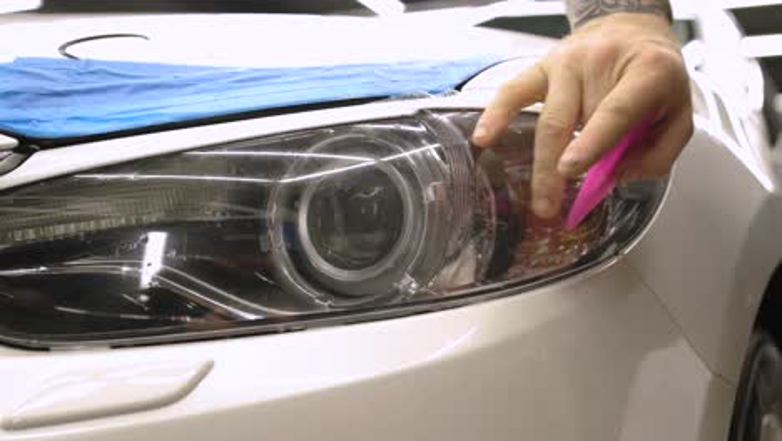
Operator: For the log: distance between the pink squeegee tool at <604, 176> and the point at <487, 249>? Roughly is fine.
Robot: 0.09 m
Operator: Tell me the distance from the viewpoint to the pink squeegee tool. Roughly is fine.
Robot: 0.80 m
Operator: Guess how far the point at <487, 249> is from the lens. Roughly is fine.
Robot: 0.83 m
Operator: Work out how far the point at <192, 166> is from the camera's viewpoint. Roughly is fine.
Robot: 0.81 m
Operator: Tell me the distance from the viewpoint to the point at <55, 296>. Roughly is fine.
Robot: 0.81 m
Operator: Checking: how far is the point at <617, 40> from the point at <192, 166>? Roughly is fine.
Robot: 0.29 m
